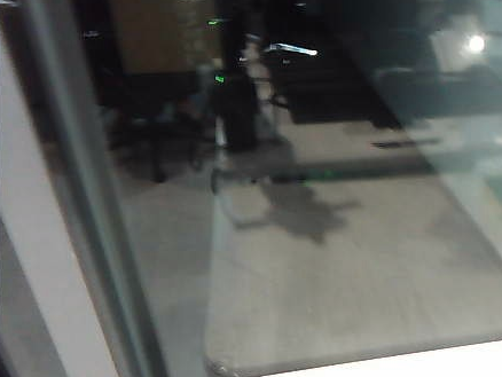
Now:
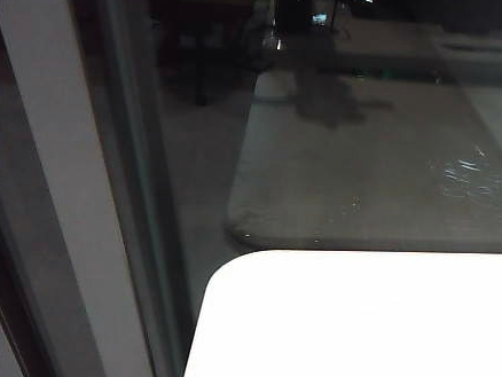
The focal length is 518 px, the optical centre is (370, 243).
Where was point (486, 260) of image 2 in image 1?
[418, 362]
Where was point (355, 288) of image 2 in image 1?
out of view
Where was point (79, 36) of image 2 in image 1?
[89, 283]
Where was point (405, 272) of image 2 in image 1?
out of view
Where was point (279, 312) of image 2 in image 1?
out of view
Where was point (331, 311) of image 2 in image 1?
out of view
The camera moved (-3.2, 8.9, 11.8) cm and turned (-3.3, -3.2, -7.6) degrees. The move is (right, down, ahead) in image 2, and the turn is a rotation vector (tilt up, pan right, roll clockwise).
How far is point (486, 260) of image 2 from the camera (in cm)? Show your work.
Same point in image 1: (418, 362)
Lens distortion: small
Without the rotation = (418, 362) rotated by (3.3, 3.2, 7.6) degrees = (432, 339)
Shift in y = 339 - 260 = 79 px
Pixels from centre = 339 - 243 = 96 px
Depth = (focal length * move down - pixels from centre * move ahead) / shift = (518 * 8.9 - 96 * 11.8) / 79 = (4610.2 - 1132.8) / 79 = 3477.4 / 79 = 44.0 cm
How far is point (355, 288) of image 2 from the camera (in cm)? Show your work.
Same point in image 1: out of view, so can't triangulate
Depth: about 39.7 cm
